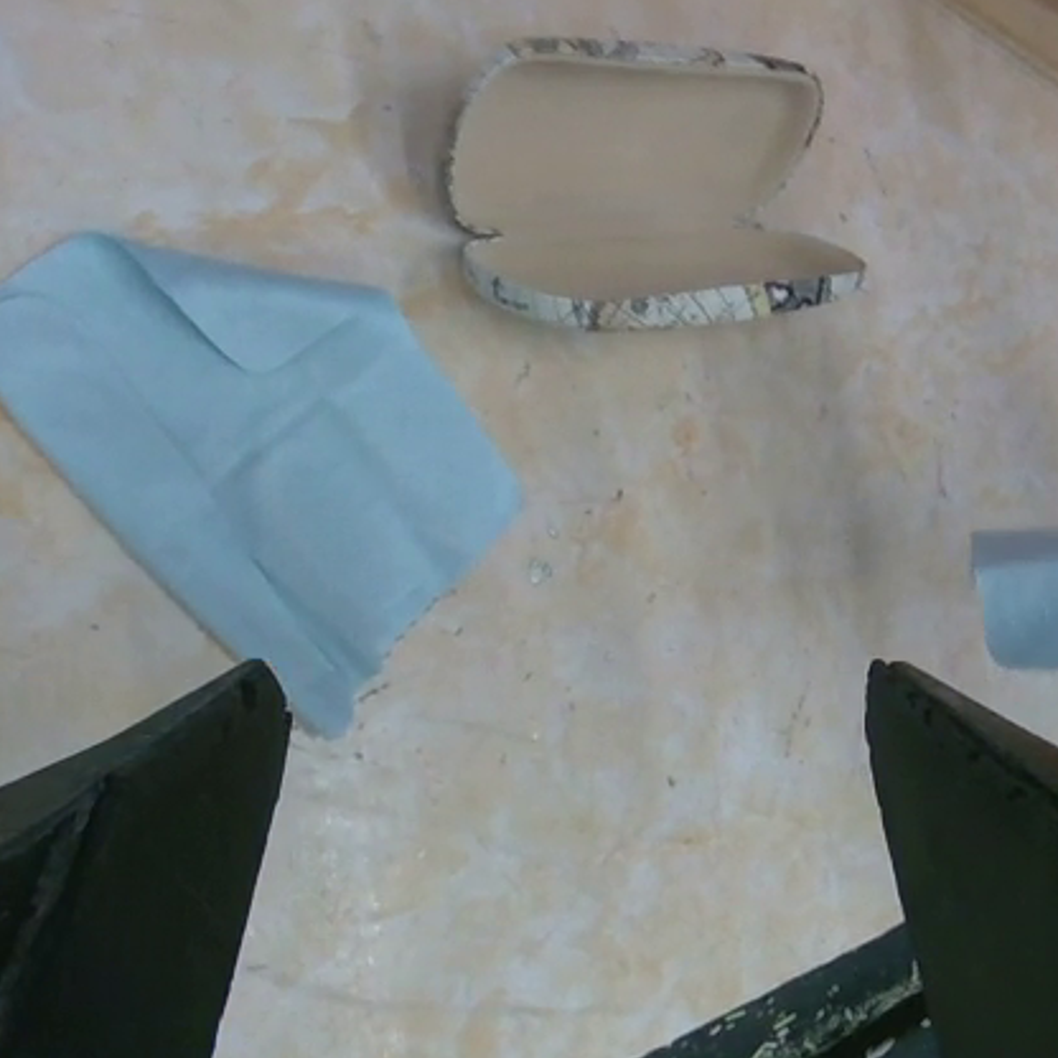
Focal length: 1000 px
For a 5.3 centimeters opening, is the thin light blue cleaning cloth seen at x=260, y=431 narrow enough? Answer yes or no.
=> no
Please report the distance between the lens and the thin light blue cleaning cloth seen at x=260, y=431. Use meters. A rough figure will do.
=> approx. 0.27 meters
